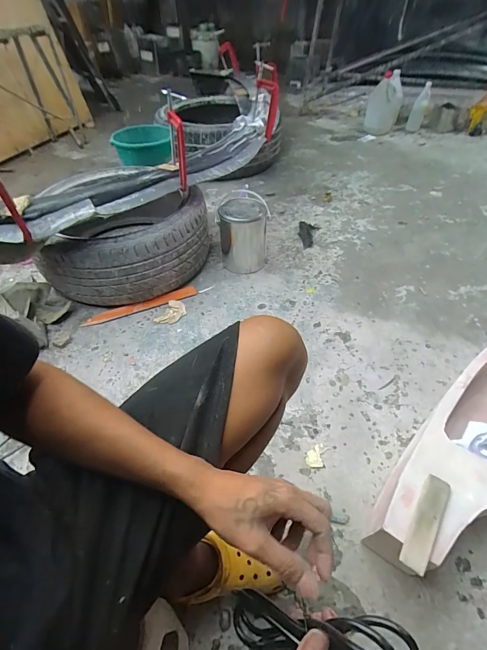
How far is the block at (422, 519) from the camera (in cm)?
52.4
